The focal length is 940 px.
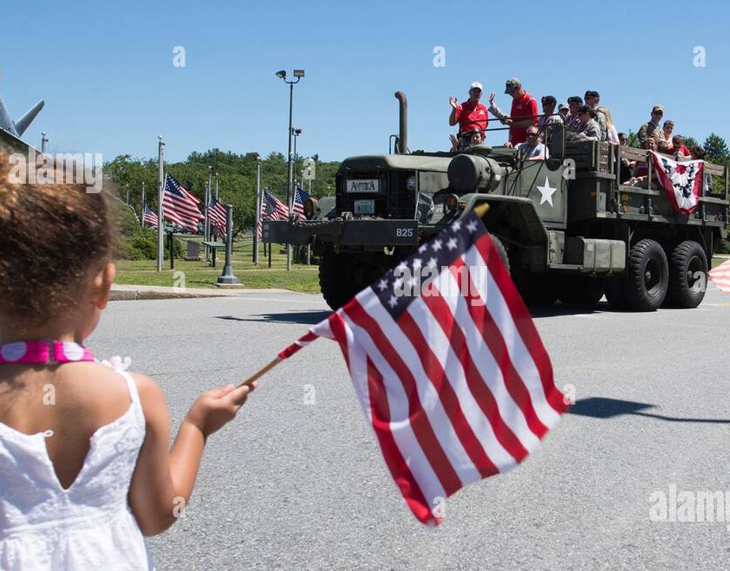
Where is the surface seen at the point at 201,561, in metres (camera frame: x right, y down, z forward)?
(-0.64, 1.08, 3.68)

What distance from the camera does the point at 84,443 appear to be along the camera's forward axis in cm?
167

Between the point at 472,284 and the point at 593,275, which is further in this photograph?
the point at 593,275

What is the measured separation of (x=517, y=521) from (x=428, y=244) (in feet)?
7.74

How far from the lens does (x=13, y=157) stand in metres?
1.73

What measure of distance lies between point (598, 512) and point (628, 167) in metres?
12.0

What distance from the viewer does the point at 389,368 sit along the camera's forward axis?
7.51ft

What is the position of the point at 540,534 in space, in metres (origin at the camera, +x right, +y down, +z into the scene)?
(0.78, 1.10, 4.06)

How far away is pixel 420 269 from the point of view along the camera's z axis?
2.32 m

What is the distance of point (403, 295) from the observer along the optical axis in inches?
91.3

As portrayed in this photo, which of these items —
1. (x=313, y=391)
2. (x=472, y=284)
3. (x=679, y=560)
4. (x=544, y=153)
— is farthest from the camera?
(x=544, y=153)

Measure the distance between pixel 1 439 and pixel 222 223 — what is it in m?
33.2

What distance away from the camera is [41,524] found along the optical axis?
5.42ft

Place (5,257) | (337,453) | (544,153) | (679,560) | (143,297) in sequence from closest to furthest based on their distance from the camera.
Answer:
(5,257) < (679,560) < (337,453) < (544,153) < (143,297)

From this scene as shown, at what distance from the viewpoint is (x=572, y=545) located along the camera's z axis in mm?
3915

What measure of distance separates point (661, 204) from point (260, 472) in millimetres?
12746

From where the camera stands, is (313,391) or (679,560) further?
(313,391)

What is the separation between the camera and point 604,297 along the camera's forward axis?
62.8 ft

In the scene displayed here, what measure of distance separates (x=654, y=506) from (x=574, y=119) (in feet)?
37.5

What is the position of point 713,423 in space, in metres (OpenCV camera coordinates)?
(2.48, 0.98, 6.50)

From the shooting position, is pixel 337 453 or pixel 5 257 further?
pixel 337 453

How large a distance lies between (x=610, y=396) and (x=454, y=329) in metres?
5.46

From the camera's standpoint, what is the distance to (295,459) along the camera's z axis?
530 cm
